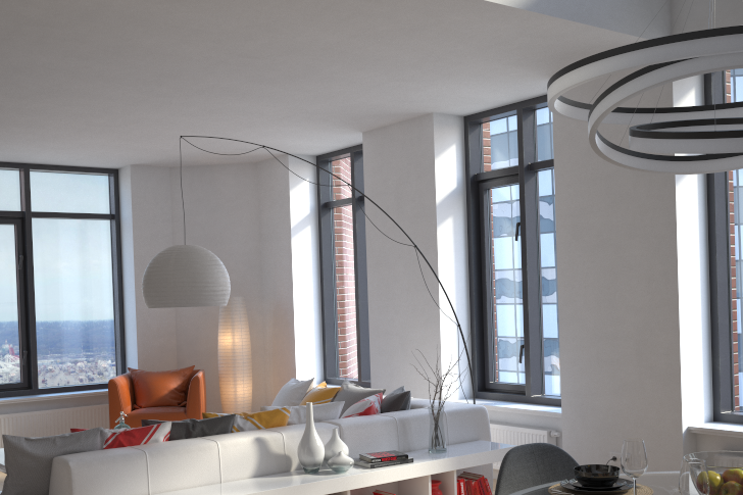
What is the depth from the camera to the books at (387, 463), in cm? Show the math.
Edges: (354, 464), (412, 461)
Real size across the line of sight: about 34.6 cm
Size in the image = sqrt((412 - 354)^2 + (464 - 461)^2) = 58 px
Focal length: about 910 px
Depth = focal length * real size / size in the image = 910 * 34.6 / 58 = 542.9 cm
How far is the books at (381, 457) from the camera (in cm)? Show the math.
Edges: (358, 459), (409, 457)
Real size across the line of sight: about 29.8 cm
Size in the image = sqrt((409 - 358)^2 + (459 - 457)^2) = 51 px
Depth = focal length * real size / size in the image = 910 * 29.8 / 51 = 531.7 cm
